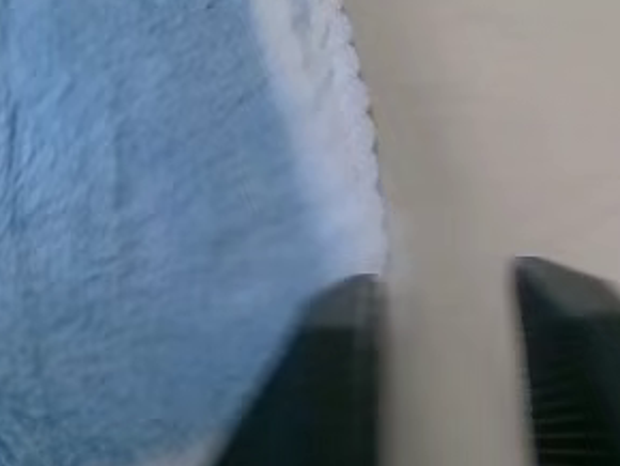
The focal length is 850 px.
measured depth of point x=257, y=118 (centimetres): 10.8
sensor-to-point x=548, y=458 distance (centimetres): 8.2
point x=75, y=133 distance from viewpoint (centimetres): 9.7
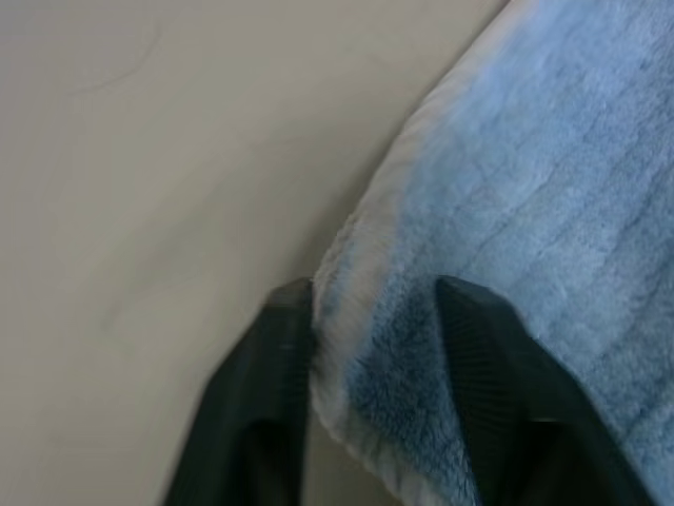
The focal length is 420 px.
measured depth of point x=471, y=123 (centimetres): 11.3
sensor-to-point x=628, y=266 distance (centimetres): 10.1
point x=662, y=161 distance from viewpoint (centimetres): 10.7
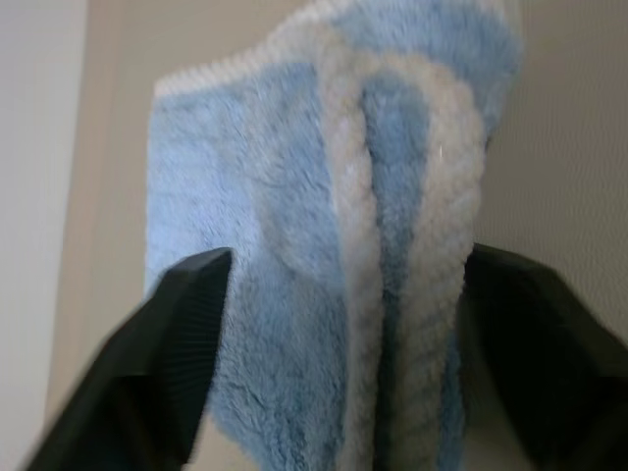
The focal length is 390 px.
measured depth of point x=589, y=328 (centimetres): 6.2
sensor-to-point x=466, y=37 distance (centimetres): 8.0
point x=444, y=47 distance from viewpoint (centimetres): 8.0
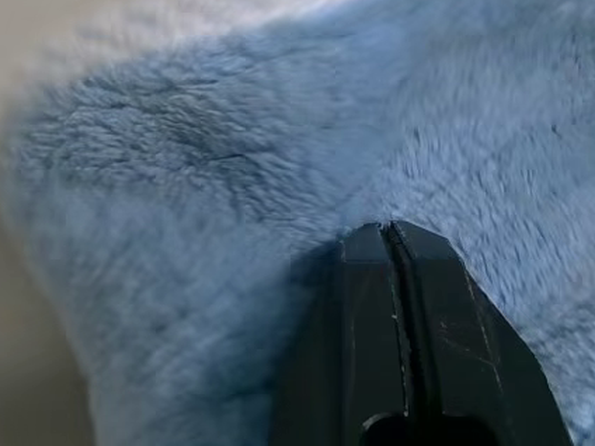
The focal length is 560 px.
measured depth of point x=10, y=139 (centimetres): 8.7
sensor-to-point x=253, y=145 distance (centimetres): 9.1
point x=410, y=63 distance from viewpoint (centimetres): 10.6
